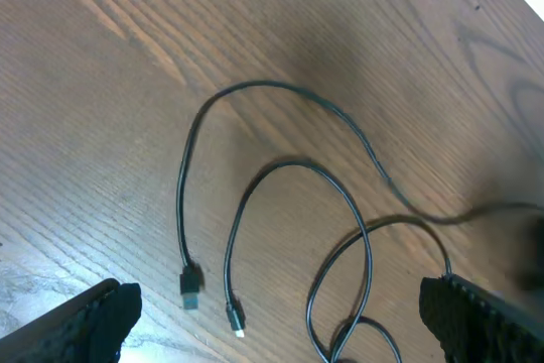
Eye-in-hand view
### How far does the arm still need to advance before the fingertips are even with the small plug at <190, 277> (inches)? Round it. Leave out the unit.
6

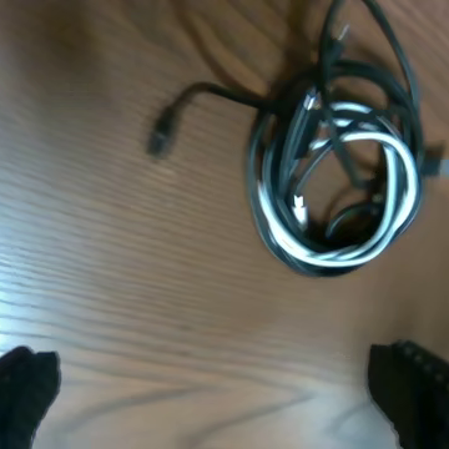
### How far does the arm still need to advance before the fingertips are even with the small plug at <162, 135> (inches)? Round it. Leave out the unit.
5

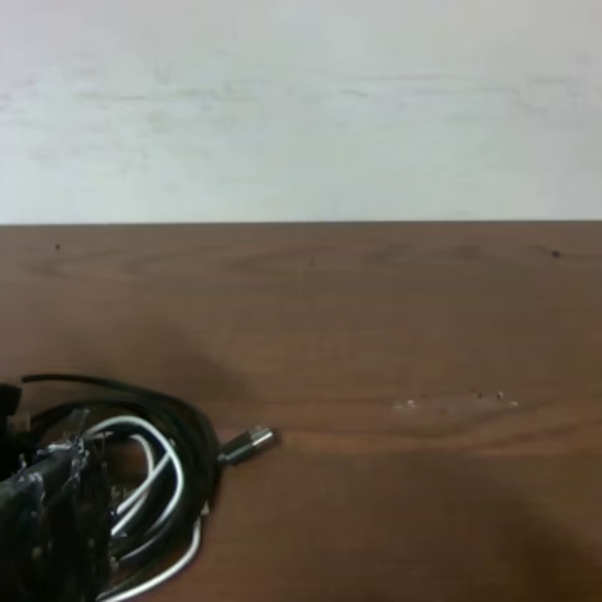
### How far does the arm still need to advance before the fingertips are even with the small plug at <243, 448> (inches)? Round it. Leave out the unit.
7

